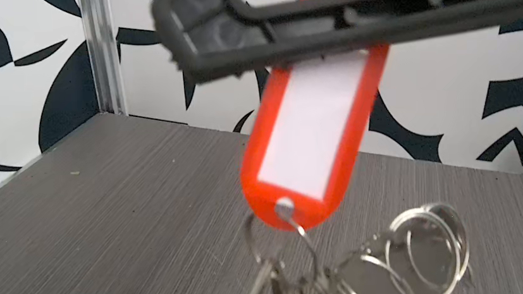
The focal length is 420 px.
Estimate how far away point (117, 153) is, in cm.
62.4
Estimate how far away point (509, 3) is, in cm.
7.5
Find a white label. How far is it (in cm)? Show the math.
Position in the image: (322, 83)
Edges: (280, 106), (345, 126)
Span in the image = √((345 − 280)² + (126 − 106)²) = 68 px
Physical span ≈ 1.3 cm
Distance = focal length × physical span ÷ span in the image = 420 × 1.3 ÷ 68 = 8.0 cm
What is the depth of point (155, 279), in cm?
42.1
